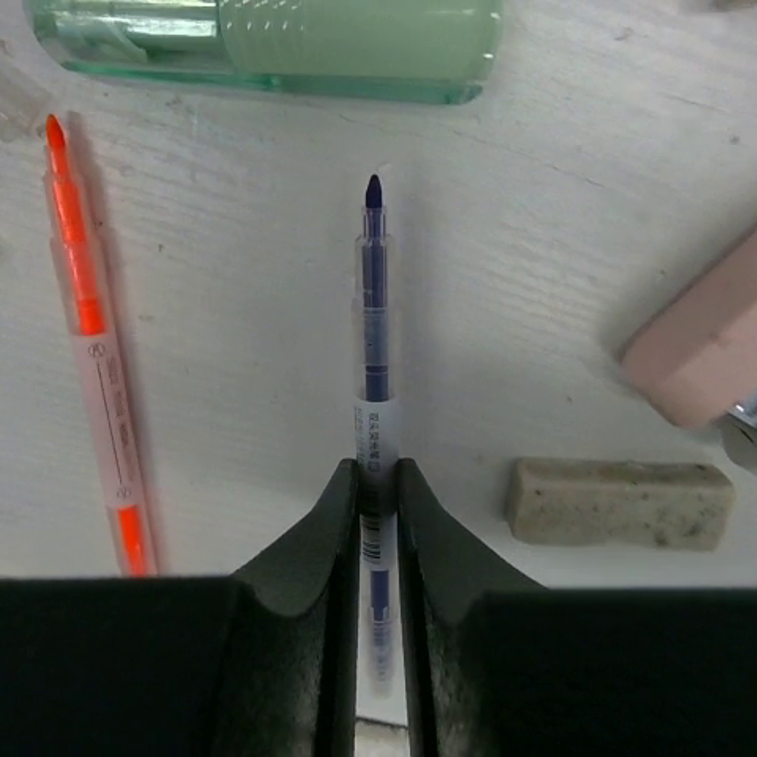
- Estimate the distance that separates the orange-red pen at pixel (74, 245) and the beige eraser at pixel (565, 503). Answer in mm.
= 131
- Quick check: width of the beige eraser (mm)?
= 21
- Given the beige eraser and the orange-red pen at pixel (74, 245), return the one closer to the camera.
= orange-red pen
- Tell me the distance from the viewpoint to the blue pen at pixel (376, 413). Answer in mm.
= 133
